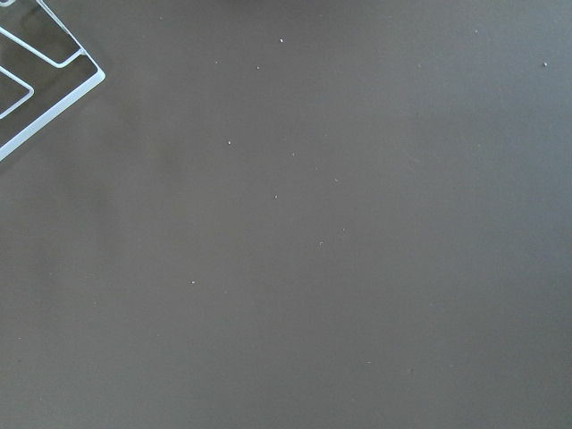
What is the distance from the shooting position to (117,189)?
37.9 centimetres

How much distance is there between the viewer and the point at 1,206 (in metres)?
0.372

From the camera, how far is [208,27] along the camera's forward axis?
1.289 ft

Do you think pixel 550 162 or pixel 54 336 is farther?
pixel 550 162

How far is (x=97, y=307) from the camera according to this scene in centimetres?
37.2

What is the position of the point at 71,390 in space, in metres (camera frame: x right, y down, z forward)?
(-0.190, 0.153, 0.366)

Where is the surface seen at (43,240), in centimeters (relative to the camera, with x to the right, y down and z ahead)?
(-21.8, 2.1, 37.2)

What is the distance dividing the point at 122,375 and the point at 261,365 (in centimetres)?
12.3

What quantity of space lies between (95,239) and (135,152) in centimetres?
8.7

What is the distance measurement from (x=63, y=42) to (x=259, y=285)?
11.35 inches

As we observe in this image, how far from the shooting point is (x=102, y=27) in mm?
387

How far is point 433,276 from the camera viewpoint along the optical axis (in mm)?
392

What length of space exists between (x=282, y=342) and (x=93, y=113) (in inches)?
10.75

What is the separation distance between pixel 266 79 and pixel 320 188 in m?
0.115

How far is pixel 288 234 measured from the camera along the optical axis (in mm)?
386

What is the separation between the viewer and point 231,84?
0.391 metres

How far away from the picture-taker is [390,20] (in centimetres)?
40.4

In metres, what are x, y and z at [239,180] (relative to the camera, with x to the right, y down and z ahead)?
(-0.043, -0.033, 0.386)

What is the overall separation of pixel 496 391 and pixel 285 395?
199 mm

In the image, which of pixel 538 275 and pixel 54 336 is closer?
pixel 54 336
